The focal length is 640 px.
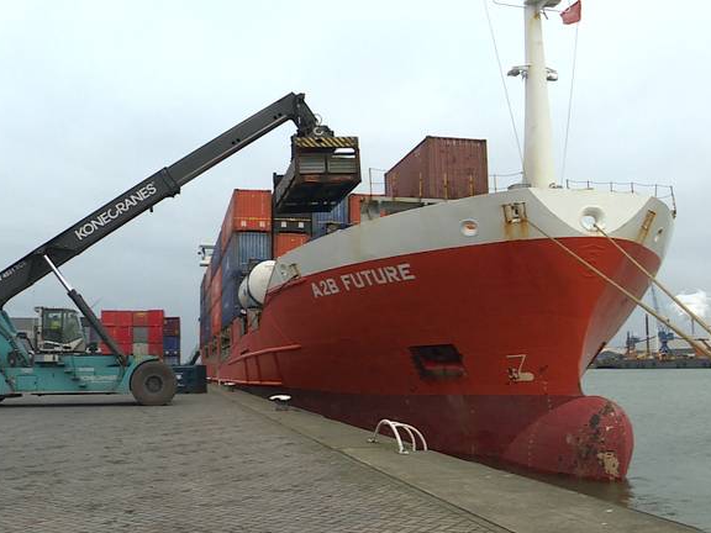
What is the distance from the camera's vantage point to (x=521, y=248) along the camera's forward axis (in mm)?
10653

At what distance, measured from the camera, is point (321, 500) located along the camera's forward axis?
6.08 metres

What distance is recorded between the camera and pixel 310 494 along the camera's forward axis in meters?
6.34

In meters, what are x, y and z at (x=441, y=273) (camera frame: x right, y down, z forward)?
(1.51, 0.12, 11.30)

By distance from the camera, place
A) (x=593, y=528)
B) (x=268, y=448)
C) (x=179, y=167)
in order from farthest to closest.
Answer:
1. (x=179, y=167)
2. (x=268, y=448)
3. (x=593, y=528)

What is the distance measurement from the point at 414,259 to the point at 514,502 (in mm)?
6018

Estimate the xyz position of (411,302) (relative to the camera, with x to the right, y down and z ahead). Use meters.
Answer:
(1.03, 0.67, 11.79)

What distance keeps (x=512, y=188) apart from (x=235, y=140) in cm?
954

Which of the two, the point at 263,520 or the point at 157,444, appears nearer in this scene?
the point at 263,520

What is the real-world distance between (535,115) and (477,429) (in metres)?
6.68

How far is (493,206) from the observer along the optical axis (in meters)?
10.8

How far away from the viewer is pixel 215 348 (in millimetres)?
32653

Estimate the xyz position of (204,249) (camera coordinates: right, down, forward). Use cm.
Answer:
(-1117, -123, 4691)

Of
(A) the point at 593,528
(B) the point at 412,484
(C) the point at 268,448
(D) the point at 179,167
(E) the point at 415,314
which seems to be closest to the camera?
(A) the point at 593,528

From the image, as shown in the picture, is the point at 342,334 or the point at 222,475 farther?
the point at 342,334

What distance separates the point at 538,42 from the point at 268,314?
30.1ft

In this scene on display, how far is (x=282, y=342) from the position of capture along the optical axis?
53.8ft

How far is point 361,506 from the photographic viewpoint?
5819 millimetres

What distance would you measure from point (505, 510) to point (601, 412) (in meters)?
4.97

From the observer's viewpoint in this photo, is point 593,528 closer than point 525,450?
Yes

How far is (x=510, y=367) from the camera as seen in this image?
36.3ft

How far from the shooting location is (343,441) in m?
9.87

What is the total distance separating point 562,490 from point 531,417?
4.07 metres
